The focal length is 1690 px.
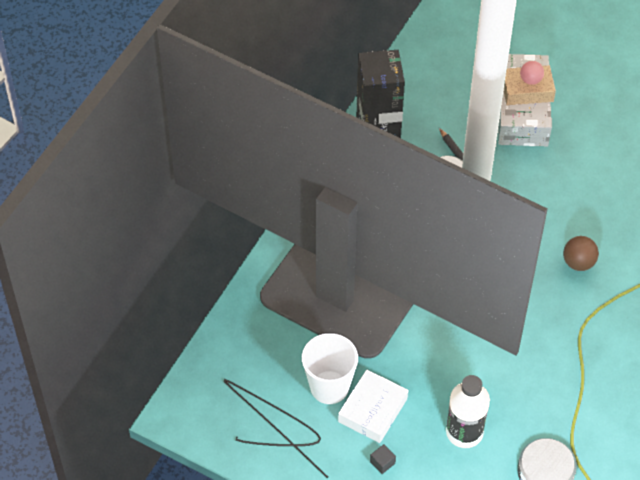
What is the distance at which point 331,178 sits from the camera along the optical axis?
2444 mm

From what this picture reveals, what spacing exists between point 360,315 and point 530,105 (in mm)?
485

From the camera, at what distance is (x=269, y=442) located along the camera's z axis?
254.9cm

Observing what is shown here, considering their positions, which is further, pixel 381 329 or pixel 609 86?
pixel 609 86

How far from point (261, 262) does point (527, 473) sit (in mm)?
560

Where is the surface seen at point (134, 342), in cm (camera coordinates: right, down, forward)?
(-31.6, 17.5, 287.9)

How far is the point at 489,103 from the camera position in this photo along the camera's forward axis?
2365 millimetres

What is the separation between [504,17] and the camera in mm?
2216

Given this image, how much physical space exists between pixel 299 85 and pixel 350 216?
0.71 meters

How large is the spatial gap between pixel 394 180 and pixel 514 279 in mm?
221

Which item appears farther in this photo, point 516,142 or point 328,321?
point 516,142

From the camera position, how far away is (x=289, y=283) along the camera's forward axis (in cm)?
269.4

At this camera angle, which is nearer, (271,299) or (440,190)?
(440,190)

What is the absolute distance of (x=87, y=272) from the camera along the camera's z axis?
2565mm

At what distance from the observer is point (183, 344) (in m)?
3.12

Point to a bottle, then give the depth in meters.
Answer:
(467,412), 2.458 meters

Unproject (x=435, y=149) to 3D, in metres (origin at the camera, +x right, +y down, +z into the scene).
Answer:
(0.195, -0.153, 2.855)

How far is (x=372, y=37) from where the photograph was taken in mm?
3400
